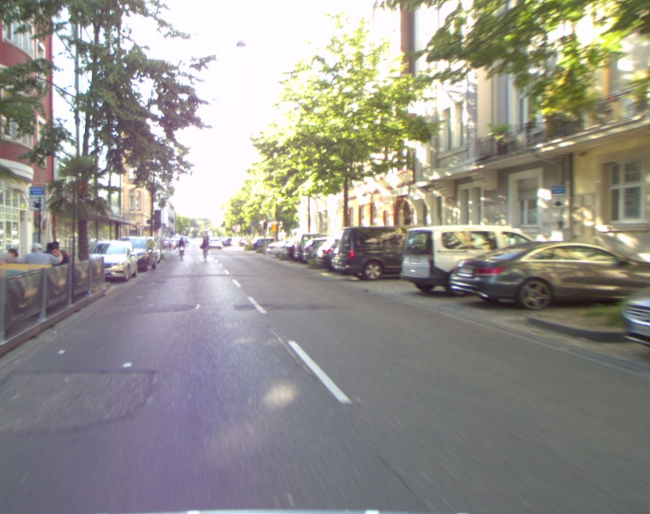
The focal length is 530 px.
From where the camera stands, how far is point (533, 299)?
12.1 m

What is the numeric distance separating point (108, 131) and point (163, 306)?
500 centimetres

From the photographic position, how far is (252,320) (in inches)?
421

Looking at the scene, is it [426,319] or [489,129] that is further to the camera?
[489,129]

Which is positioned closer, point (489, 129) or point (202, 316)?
point (202, 316)

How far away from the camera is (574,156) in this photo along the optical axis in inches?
780

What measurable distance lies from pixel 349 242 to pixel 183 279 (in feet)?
21.8

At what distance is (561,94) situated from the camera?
12.6 metres

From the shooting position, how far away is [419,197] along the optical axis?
31628mm

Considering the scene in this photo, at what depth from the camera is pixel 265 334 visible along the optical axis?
29.8 ft

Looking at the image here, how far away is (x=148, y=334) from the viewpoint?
8.94 meters

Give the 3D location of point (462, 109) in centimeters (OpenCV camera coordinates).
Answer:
(566, -663, 2586)

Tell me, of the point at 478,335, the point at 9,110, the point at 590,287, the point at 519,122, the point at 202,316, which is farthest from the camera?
the point at 519,122

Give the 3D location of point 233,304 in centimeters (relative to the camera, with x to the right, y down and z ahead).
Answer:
(-239, 118, 1299)

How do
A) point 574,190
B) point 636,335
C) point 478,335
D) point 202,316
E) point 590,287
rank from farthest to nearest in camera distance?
point 574,190 → point 590,287 → point 202,316 → point 478,335 → point 636,335

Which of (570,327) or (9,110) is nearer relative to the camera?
(9,110)

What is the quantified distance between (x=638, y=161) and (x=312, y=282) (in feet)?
33.0

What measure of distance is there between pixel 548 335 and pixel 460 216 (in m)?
18.2

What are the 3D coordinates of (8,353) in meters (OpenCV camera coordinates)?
(-4.24, 1.31, 6.31)

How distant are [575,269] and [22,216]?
1976 cm

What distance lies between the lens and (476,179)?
24688 millimetres

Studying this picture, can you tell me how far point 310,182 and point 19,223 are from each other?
16.0m

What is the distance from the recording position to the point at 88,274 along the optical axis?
11.5m
